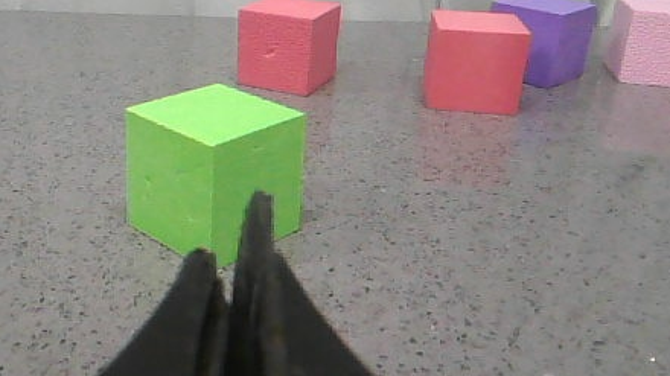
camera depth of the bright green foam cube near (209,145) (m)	0.309
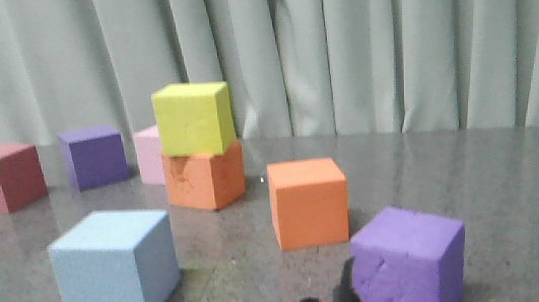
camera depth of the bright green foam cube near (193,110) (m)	0.490
